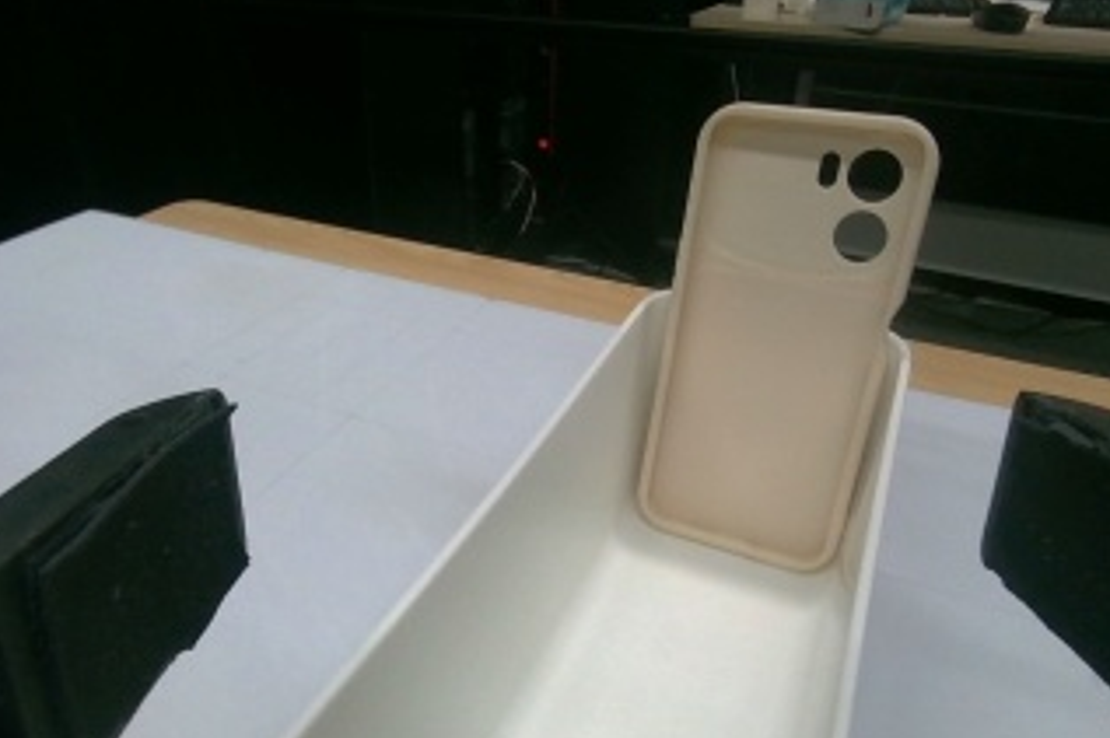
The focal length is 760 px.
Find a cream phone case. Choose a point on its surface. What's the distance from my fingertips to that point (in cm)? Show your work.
Where the fingertips would meet: pixel (608, 453), depth ≈ 11.2 cm
Cream phone case: pixel (814, 176), depth ≈ 26.9 cm
Ahead = object depth - fingertip depth = 26.9 - 11.2 = 15.7 cm
Right of the fingertips ≈ 8.6 cm
Down from the fingertips ≈ -8.7 cm
Distance = sqrt(ahead^2 + right^2 + down^2) = sqrt(15.7^2 + 8.6^2 + (-8.7)^2) = 19.9 cm
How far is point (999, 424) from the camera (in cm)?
39.3
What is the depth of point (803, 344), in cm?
28.4
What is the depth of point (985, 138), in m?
1.577
